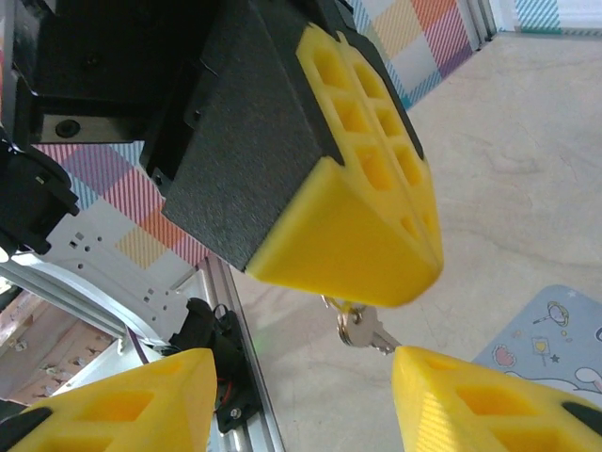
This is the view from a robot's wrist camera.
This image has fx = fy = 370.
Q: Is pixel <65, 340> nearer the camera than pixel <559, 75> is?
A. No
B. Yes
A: A
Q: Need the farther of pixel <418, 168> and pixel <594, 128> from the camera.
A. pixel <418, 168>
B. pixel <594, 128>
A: B
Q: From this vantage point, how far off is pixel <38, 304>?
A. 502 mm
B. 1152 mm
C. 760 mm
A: C
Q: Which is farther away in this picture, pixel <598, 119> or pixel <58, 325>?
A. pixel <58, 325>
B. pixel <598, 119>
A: A
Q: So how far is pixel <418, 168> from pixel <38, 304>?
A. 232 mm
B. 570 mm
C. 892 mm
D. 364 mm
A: C
